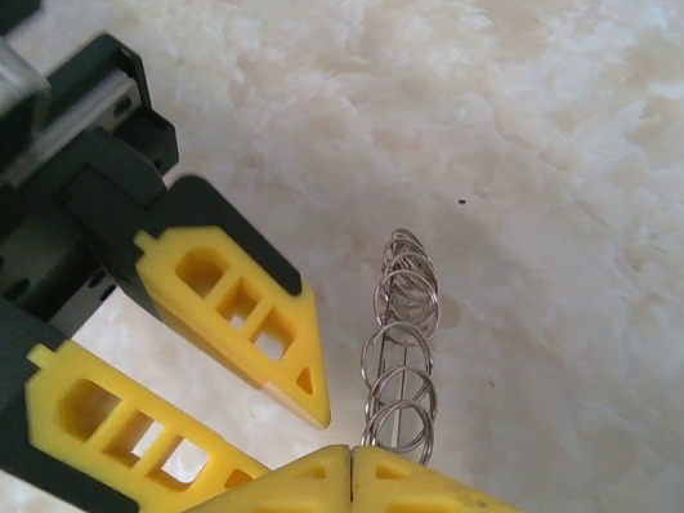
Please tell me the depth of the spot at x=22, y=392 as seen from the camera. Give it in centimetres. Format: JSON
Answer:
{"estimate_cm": 9.8}
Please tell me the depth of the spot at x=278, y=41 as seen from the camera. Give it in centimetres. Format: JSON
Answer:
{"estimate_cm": 38.1}
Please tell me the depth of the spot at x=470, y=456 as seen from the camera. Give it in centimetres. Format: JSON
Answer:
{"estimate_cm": 22.3}
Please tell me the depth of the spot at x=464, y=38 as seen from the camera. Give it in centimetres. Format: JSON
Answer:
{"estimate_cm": 35.2}
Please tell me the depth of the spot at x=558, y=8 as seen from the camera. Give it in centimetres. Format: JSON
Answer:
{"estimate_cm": 35.2}
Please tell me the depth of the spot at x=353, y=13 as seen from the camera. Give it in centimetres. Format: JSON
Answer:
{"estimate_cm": 38.4}
